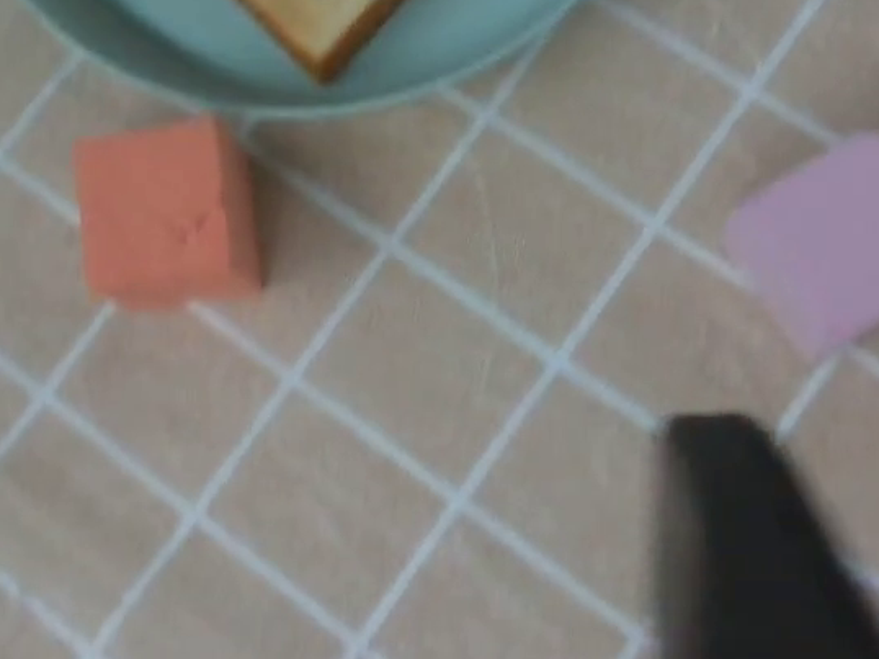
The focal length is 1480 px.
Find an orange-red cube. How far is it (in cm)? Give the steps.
Pixel: (157, 177)
Opposite edges: (81, 225), (252, 204)
Size in the image = √((252 − 81)² + (225 − 204)²) = 172 px
Actual size ≈ 4.0 cm
Distance from the camera = focal length × actual size / size in the image = 1480 × 4.0 / 172 = 34.4 cm
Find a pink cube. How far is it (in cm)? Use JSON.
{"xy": [847, 242], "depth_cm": 30.5}
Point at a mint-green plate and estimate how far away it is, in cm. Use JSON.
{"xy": [128, 0], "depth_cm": 38.4}
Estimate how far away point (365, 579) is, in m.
0.34
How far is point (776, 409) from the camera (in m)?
0.33
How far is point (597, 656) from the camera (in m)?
0.33
